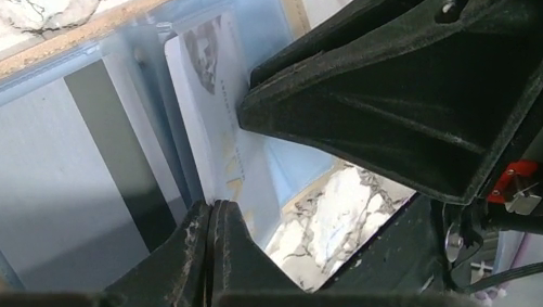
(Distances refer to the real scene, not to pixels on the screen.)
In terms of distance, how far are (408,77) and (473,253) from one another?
0.288m

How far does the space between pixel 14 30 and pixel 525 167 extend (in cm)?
14.7

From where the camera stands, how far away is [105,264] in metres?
0.137

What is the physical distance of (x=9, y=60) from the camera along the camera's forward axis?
0.385ft

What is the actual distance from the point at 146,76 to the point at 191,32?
2.0cm

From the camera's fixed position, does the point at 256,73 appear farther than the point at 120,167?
Yes

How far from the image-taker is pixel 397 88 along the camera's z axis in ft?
0.471

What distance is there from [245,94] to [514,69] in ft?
0.270

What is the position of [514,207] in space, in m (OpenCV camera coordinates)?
(0.073, 0.016, 0.146)

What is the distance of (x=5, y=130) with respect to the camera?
114mm

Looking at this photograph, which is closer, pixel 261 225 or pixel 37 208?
pixel 37 208

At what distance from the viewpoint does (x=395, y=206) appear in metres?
0.297

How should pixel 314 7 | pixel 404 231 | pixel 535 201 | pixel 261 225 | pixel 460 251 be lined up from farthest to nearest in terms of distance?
1. pixel 460 251
2. pixel 404 231
3. pixel 314 7
4. pixel 261 225
5. pixel 535 201

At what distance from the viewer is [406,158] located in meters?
0.160

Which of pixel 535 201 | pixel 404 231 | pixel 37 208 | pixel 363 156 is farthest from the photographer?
pixel 404 231

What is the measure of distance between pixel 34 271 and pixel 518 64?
13.7 centimetres

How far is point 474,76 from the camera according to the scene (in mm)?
134

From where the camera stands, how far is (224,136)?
0.524 feet

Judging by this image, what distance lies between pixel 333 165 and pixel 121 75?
0.128m

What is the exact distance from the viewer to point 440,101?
143 millimetres

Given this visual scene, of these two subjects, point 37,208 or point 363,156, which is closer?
point 37,208

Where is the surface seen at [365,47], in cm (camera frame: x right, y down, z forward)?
(2.6, -3.0, 13.4)

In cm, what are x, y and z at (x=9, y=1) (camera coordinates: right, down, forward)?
(-6.8, -4.0, 11.7)
